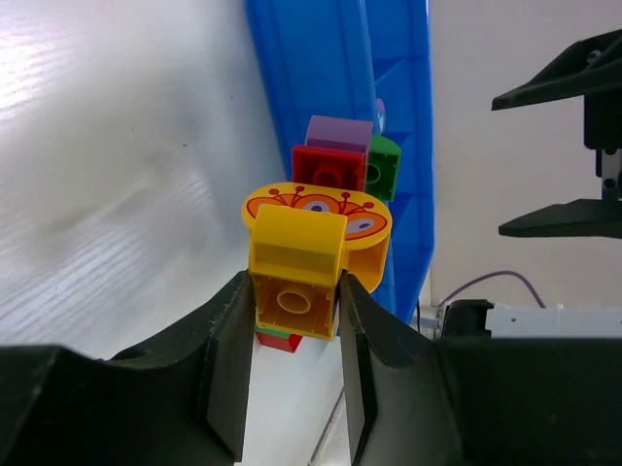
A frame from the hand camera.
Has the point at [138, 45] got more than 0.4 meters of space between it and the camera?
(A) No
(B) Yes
A
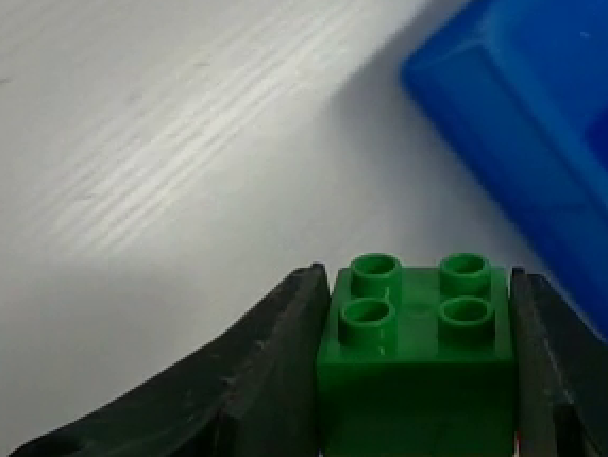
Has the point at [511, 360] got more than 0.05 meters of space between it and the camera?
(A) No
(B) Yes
B
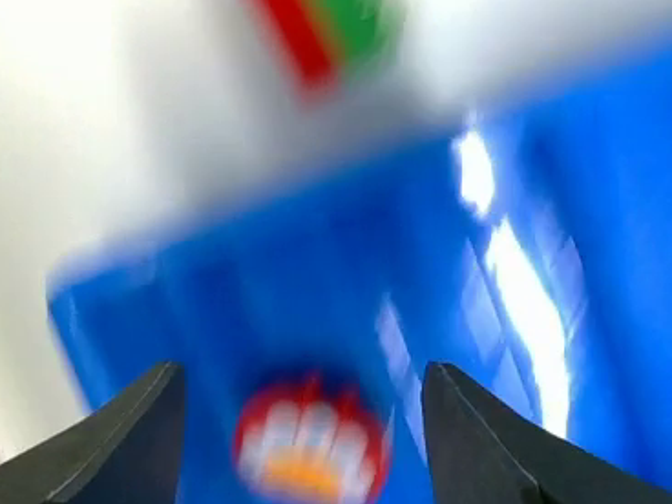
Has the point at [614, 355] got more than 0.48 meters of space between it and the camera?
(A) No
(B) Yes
A
